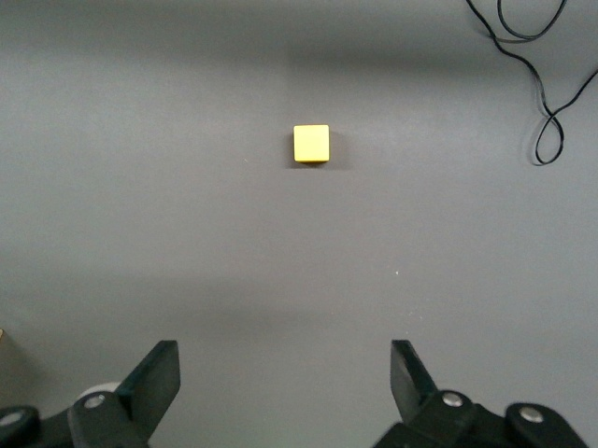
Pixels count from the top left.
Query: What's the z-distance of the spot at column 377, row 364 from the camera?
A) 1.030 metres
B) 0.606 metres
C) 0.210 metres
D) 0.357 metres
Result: B)
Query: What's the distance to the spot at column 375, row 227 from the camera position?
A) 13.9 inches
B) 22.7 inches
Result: B)
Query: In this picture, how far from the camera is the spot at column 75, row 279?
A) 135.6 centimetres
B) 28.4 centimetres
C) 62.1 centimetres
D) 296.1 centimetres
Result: C)
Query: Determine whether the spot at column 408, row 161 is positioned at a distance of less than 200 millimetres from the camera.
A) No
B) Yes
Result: A)
